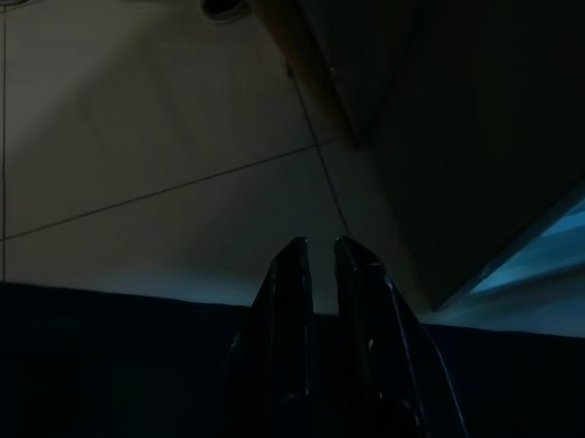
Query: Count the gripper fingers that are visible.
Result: Two fingers
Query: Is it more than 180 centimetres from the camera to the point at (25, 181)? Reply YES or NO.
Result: NO.
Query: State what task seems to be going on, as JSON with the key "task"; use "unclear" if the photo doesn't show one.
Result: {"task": "unclear"}
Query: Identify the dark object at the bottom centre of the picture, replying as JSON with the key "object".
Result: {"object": "gripper fingers"}
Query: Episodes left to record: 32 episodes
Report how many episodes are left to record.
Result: 32 episodes
